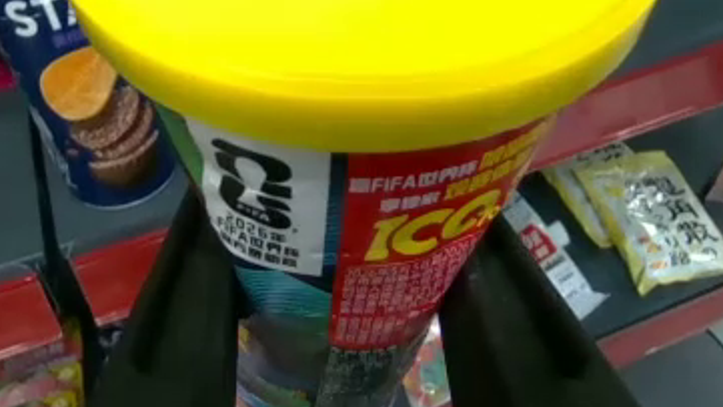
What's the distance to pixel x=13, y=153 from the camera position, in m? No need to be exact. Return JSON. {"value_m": 0.37}
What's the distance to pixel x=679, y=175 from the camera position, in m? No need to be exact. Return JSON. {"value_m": 0.88}
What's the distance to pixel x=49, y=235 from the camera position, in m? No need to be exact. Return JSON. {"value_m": 0.33}
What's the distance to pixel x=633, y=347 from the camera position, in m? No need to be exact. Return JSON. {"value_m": 0.79}
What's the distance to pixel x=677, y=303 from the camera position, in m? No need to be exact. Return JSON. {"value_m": 0.79}
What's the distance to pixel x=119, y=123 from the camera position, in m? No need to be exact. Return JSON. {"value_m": 0.30}
